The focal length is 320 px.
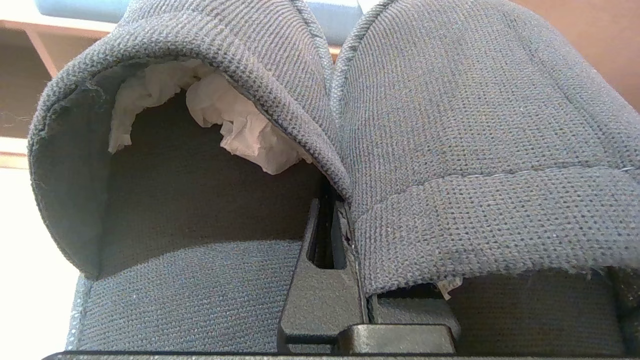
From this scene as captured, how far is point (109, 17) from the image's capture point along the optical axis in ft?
1.941

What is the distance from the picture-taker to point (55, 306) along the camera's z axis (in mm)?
680

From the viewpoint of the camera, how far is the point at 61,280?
71.2 centimetres
